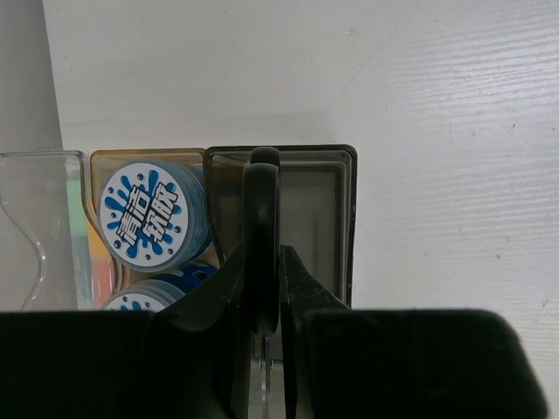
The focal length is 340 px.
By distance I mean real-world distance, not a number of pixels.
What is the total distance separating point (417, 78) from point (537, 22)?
0.228ft

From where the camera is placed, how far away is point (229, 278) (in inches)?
3.99

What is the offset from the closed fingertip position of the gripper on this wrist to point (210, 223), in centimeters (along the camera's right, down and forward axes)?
(-3.3, -1.1, 4.0)

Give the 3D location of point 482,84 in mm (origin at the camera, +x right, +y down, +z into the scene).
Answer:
(122, -79, 205)

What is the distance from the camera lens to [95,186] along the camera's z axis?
0.204 metres

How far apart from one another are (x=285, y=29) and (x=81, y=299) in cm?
26.5

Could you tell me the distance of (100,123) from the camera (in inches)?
10.93

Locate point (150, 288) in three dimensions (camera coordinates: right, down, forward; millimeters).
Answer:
(-77, 43, 199)

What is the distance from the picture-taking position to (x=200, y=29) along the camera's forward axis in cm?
24.9

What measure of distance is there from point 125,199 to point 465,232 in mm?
207

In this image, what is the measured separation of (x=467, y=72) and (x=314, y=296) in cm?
19.2

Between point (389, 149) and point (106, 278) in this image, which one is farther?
point (106, 278)

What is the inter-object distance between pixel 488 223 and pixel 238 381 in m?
0.191

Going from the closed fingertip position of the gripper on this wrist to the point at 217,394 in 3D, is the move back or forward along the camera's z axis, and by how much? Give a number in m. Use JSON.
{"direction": "back", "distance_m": 0.085}

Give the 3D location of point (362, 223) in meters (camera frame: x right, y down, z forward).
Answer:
(0.054, 0.006, 0.231)

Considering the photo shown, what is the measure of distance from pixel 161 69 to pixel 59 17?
106 mm

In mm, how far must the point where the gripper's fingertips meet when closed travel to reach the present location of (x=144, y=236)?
82

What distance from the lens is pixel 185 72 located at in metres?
0.255

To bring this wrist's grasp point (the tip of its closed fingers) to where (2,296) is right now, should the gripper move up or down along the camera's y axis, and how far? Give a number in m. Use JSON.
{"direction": "down", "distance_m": 0.048}

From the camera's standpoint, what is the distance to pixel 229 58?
24.5 cm

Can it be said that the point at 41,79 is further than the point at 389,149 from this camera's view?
Yes

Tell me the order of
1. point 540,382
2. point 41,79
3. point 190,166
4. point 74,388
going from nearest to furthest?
point 74,388 → point 190,166 → point 540,382 → point 41,79

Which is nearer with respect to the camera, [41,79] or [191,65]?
[191,65]

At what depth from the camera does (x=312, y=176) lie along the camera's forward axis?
0.236 m

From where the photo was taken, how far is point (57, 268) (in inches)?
11.25

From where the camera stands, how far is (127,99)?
0.269 m

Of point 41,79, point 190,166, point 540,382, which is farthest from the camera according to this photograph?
point 41,79
